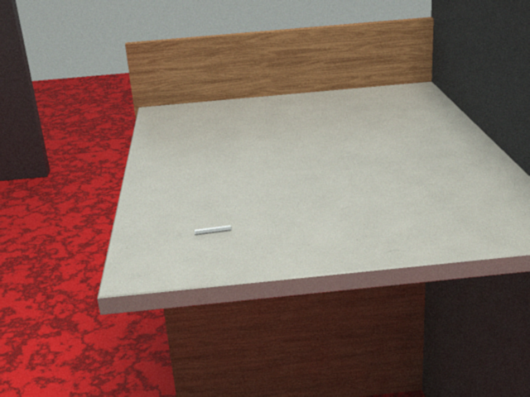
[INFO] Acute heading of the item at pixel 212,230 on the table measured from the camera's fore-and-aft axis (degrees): 83
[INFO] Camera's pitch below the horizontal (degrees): 25
